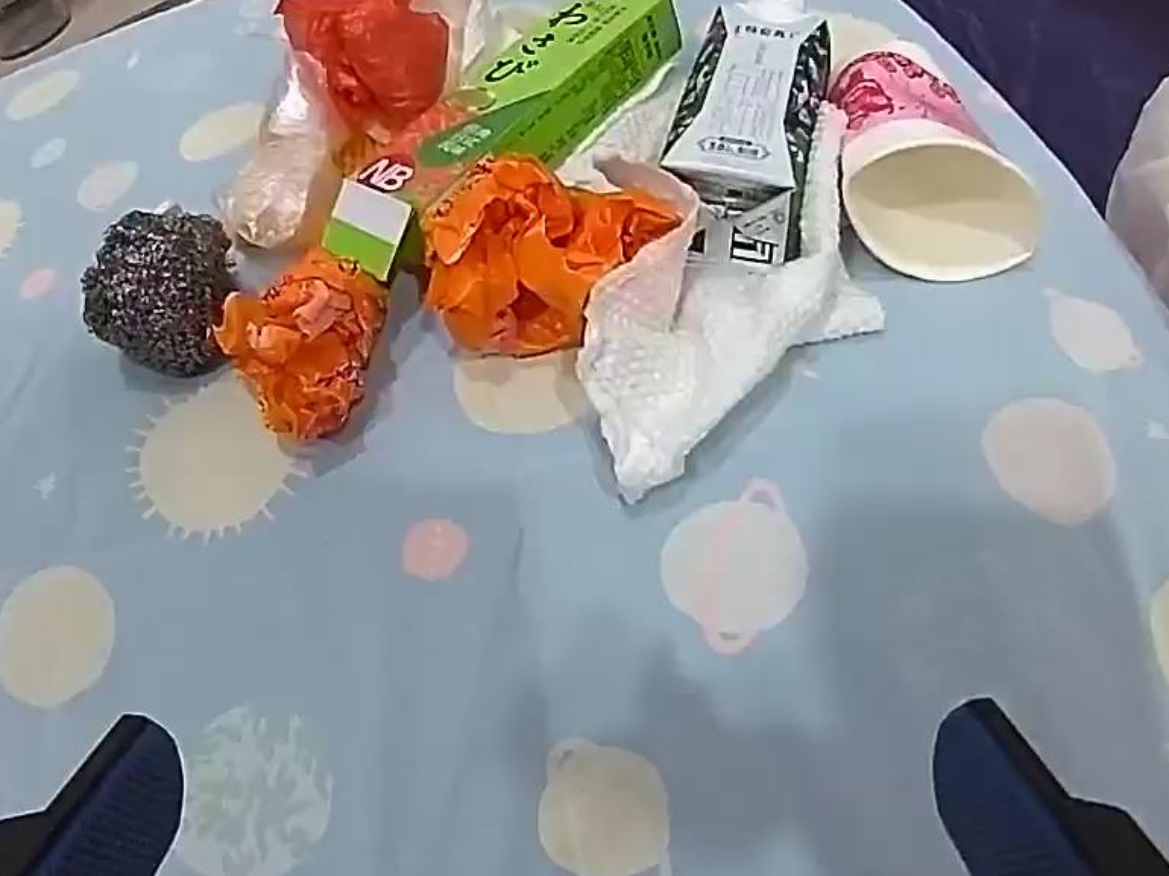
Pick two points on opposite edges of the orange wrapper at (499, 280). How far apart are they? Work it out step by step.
True span ≈ 6.0 cm
Opposite edges: (454, 336), (575, 188)
Apparent span = sqrt((575 - 454)^2 + (336 - 188)^2) = 191 px
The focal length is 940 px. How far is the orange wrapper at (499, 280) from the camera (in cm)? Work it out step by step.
Distance from the camera = focal length * true span / apparent span = 940 * 6.0 / 191 = 29.5 cm
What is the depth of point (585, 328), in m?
0.28
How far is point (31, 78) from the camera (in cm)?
50.3
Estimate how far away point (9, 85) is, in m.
0.51
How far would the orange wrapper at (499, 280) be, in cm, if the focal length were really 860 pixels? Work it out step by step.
Distance from the camera = focal length * true span / apparent span = 860 * 6.0 / 191 = 27.0 cm
